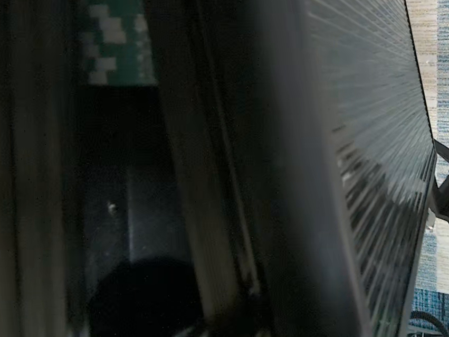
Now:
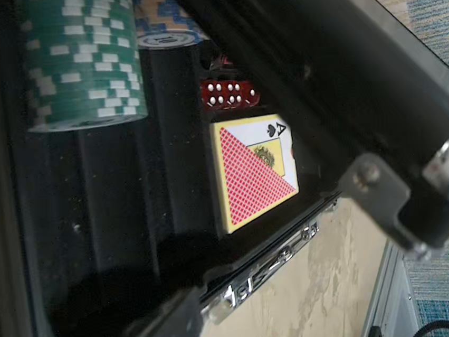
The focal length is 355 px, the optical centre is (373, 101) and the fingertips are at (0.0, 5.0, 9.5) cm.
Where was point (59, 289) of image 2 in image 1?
[89, 286]
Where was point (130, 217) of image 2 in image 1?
[169, 199]
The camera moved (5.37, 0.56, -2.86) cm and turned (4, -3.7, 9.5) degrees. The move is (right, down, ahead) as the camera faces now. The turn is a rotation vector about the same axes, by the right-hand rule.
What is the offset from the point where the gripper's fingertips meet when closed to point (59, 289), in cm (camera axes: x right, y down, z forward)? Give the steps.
Match in image 1: (89, 286)
Lens distortion: small
Corrected for the turn = (89, 286) rotated by (-4, 3.7, -9.5) degrees = (149, 352)
Parallax in x = 149 − 59 = 90 px
Pixels from centre = 149 − 373 = -224 px
Depth = (focal length × move right − pixels from centre × move ahead) / parallax = (355 × 5.37 − (-224) × (-2.86)) / 90 = (1906.35 − 640.64) / 90 = 1265.71 / 90 = 14.1 cm
Right of the camera ≈ -12.5 cm
Down from the camera ≈ 7.0 cm
Offset = (right, down, depth) − fingertips = (-12.5, 7.0, 14.1) − (0.0, 5.0, 9.5) = (-12.5, 2.0, 4.6) cm
If I closed now, would that point be between the fingertips? no
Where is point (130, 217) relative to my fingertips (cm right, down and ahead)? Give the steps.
Match in image 1: (169, 199)
Lens distortion: small
Corrected for the turn = (169, 199) rotated by (-4, 3.7, -9.5) degrees = (214, 253)
Parallax in x = 214 − 130 = 84 px
Pixels from centre = 214 − 373 = -159 px
Depth = (focal length × move right − pixels from centre × move ahead) / parallax = (355 × 5.37 − (-159) × (-2.86)) / 84 = (1906.35 − 454.74) / 84 = 1451.61 / 84 = 17.3 cm
Right of the camera ≈ -11.8 cm
Down from the camera ≈ 5.3 cm
Offset = (right, down, depth) − fingertips = (-11.8, 5.3, 17.3) − (0.0, 5.0, 9.5) = (-11.8, 0.3, 7.8) cm
If I closed now, would that point be between the fingertips? no
